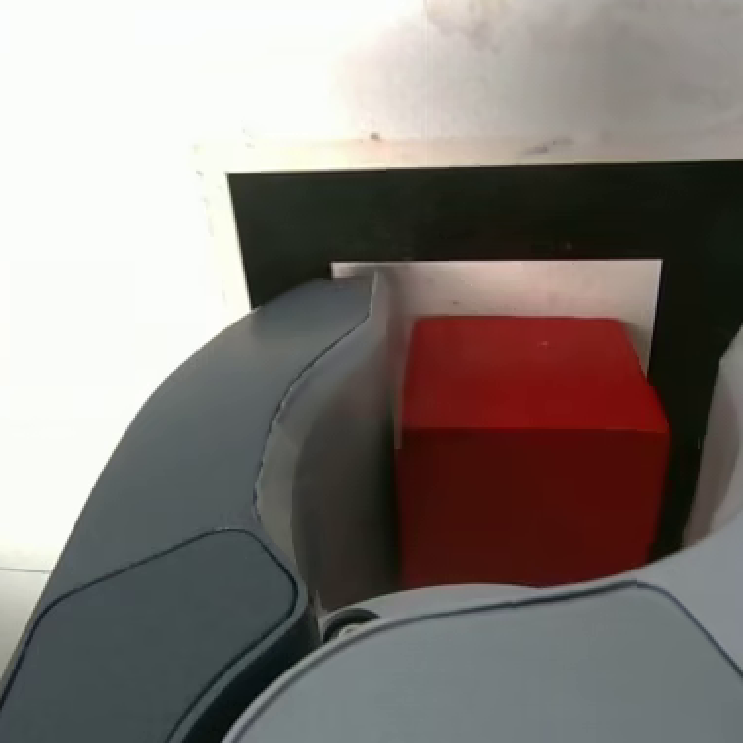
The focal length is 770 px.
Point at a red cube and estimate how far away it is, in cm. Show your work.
Pixel: (528, 444)
Edge pixels: (396, 451), (667, 451)
Size in pixels = 667 − 396 = 271 px
Physical size ≈ 4.1 cm
Distance from the camera = focal length × physical size ÷ size in pixels = 770 × 4.1 ÷ 271 = 11.6 cm
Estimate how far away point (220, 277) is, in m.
0.153
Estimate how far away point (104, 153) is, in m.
0.143
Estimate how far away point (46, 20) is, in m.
0.131
